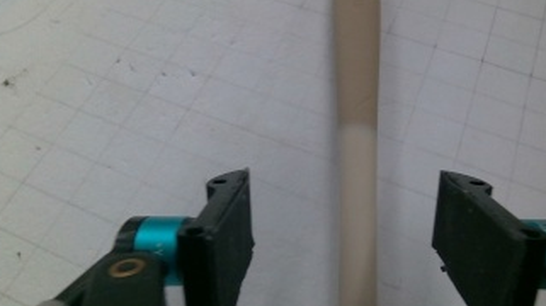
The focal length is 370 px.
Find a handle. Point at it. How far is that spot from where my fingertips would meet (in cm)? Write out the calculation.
Where the fingertips would meet: pixel (339, 206), depth ≈ 11.4 cm
Handle: pixel (356, 65), depth ≈ 17.4 cm
Ahead = object depth - fingertip depth = 17.4 - 11.4 = 6.0 cm
Right of the fingertips ≈ 1.3 cm
Down from the fingertips ≈ -6.2 cm
Distance = √(ahead² + right² + down²) = √(6.0² + 1.3² + (-6.2)²) = 8.7 cm
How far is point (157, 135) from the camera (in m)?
0.165
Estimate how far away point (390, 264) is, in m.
0.142
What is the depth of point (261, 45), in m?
0.185
